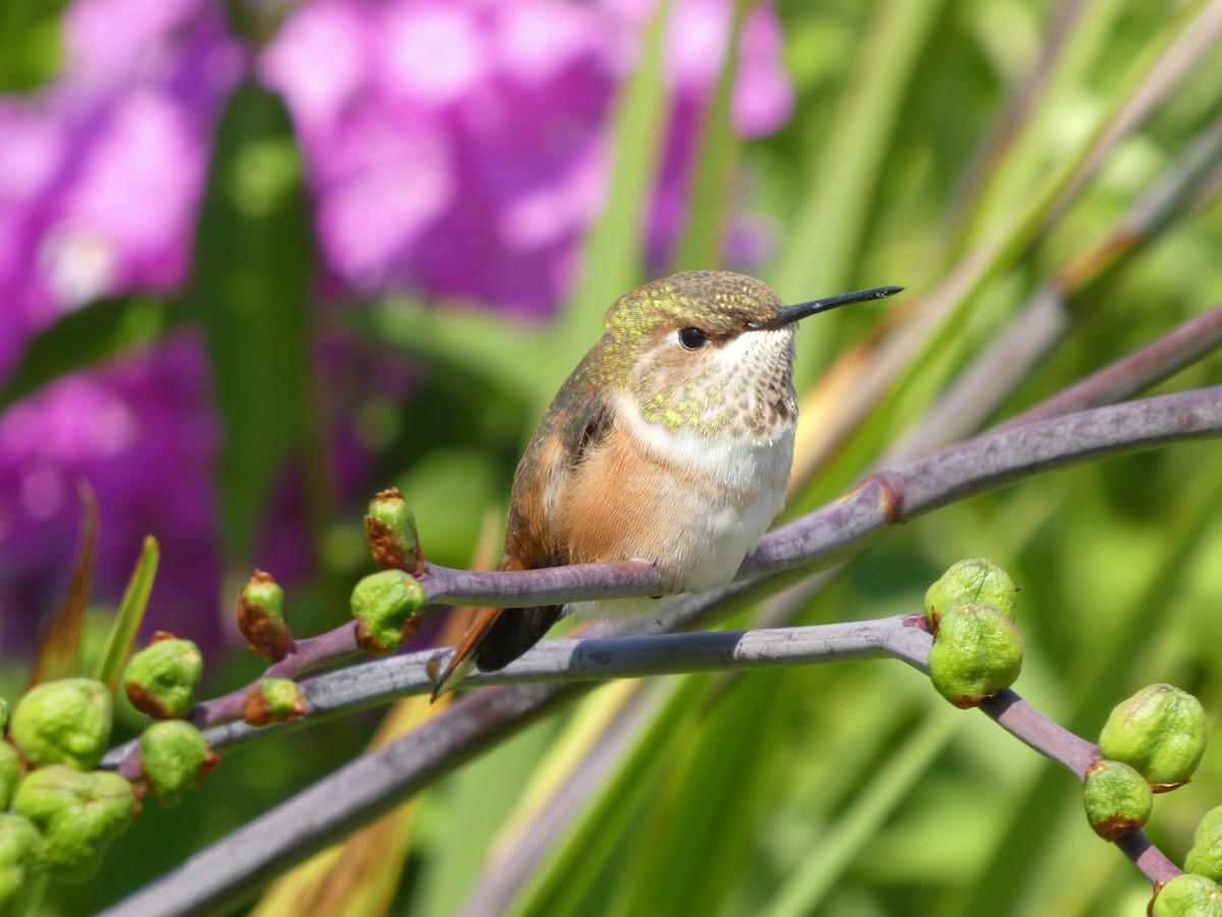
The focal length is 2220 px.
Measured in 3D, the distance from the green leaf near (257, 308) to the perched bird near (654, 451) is five inches.
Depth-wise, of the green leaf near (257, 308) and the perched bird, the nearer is the perched bird.
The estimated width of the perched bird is one inch.
